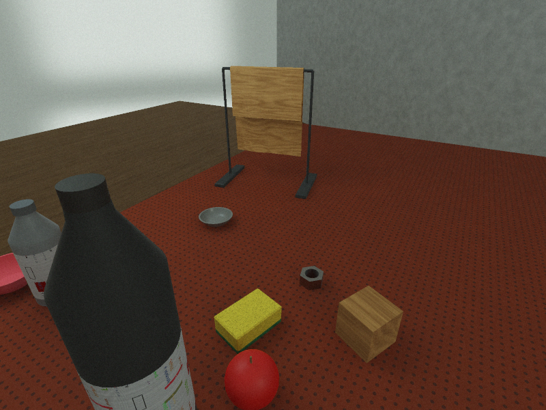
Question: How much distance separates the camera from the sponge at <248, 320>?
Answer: 462 millimeters.

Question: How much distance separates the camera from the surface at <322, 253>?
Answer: 656 millimeters.

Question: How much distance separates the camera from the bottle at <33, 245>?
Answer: 479 millimeters.

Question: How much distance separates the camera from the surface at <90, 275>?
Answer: 214 millimeters.

